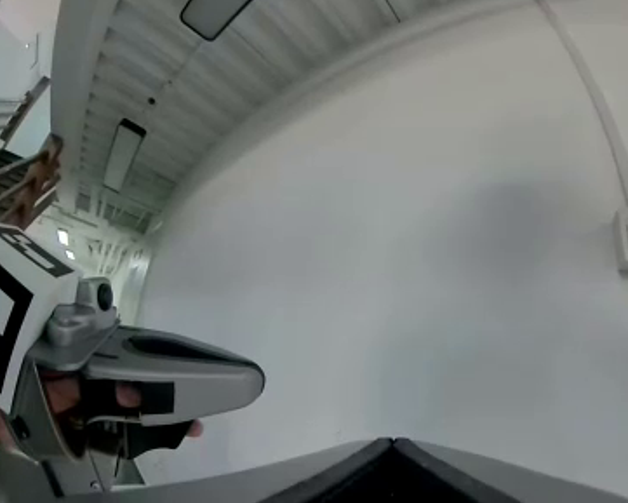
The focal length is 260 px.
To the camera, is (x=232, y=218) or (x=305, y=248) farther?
(x=232, y=218)

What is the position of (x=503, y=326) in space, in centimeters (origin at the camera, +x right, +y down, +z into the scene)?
(27.8, 10.3, 31.3)

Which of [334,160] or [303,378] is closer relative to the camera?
[303,378]

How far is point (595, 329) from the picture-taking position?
21.3cm

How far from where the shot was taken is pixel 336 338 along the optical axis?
0.540m

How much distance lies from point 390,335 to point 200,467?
0.931 metres

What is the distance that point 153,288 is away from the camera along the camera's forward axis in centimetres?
198.6

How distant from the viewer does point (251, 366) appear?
0.542ft

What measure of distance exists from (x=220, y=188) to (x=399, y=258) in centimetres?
128.2

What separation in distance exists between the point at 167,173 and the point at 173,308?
6.000 ft

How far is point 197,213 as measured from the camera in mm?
1689

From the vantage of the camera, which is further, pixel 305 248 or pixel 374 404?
pixel 305 248

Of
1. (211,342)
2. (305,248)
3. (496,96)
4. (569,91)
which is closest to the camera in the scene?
(569,91)

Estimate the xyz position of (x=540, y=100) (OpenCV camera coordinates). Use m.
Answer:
(0.435, -0.356, 0.410)

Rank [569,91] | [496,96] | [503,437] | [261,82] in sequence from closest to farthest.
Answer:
[503,437] < [569,91] < [496,96] < [261,82]

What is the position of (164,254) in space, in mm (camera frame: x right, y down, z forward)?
(-1141, -10, 2042)

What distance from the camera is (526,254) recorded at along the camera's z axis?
32.8 cm

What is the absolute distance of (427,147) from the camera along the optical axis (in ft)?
1.869

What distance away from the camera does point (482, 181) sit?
0.435 m

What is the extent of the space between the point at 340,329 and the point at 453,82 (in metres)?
0.693

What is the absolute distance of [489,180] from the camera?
1.396ft

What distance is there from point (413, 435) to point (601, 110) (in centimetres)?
71.8

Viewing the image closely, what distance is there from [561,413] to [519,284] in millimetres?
205
